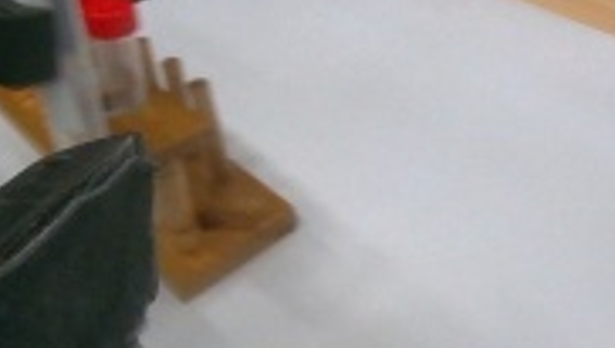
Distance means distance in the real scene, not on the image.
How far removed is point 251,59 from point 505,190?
0.703 feet

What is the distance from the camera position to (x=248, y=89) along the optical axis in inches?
18.98

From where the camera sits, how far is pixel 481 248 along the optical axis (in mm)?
347

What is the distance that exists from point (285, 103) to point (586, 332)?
0.237 meters

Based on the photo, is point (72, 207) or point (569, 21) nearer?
point (72, 207)

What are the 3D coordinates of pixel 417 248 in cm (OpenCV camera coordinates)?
(5.4, 3.6, 35.5)

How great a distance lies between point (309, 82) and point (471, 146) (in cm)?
12.3

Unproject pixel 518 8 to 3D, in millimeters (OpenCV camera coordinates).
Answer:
(153, -120, 510)

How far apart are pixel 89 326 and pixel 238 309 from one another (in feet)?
0.881

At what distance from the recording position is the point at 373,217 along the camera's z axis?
375 mm

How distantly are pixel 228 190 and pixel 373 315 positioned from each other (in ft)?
0.340

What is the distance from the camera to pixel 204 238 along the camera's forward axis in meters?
0.362

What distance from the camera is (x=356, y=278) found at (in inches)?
13.66

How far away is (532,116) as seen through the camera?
0.415 metres

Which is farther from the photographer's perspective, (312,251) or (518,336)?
(312,251)

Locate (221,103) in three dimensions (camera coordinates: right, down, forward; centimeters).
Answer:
(-5.2, -4.5, 47.5)

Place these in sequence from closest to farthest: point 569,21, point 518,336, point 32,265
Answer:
1. point 32,265
2. point 518,336
3. point 569,21

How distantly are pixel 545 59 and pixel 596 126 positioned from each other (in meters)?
0.077

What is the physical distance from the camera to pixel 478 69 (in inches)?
18.16

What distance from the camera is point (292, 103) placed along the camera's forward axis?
0.464m

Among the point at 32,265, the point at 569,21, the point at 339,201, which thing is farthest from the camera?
the point at 569,21

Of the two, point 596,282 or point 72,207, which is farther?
point 596,282

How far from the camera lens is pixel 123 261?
0.284 ft
